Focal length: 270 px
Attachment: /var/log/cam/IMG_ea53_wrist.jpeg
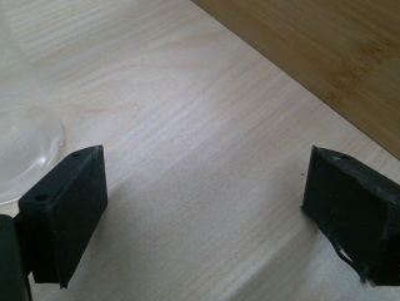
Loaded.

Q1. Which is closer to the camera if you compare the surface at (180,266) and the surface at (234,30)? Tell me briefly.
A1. the surface at (180,266)

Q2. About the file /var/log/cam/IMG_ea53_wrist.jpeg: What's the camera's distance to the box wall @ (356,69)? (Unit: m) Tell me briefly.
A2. Roughly 0.109 m from the viewpoint.

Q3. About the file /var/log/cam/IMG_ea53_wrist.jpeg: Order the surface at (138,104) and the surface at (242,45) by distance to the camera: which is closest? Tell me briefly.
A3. The surface at (138,104), it seems.

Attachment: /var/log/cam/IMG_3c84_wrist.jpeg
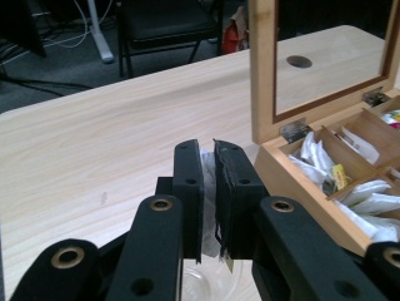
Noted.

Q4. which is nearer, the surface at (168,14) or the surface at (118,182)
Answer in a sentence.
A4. The surface at (118,182) is closer to the camera.

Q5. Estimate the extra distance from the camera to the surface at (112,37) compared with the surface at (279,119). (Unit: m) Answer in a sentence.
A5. The surface at (112,37) sits 1.702 m further back.

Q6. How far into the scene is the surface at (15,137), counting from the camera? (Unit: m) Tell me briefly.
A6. Close to 0.375 m.

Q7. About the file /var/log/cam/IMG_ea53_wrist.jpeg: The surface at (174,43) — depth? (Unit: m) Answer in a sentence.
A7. It's 0.145 m away.

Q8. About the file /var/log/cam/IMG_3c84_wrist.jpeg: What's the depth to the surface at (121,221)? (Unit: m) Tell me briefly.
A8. Looks like 0.297 m.

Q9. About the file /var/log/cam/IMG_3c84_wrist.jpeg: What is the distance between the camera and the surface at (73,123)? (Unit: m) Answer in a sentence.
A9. It's 0.400 m away.

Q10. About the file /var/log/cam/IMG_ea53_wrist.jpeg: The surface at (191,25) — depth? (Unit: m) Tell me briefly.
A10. 0.152 m or so.

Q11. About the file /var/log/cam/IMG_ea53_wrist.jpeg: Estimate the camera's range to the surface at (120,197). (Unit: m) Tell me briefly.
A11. About 0.104 m from the camera.

